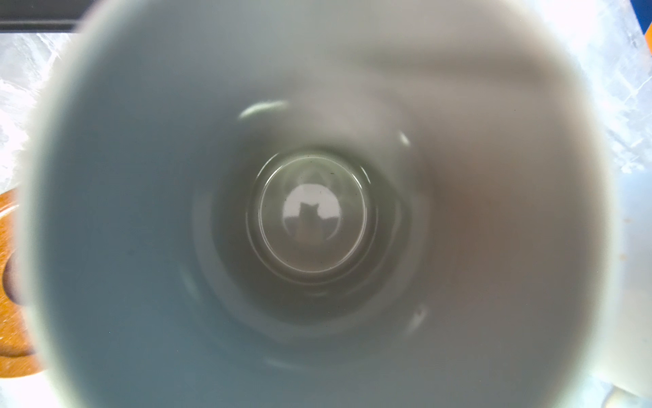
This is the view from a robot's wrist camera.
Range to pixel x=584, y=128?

roughly 76 millimeters

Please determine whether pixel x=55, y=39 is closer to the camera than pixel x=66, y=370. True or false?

false

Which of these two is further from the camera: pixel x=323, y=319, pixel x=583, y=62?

pixel x=583, y=62

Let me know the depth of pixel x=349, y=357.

roughly 100 millimeters

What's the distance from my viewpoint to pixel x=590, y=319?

roughly 63 millimeters

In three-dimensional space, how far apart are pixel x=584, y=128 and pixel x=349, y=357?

roughly 117 millimeters

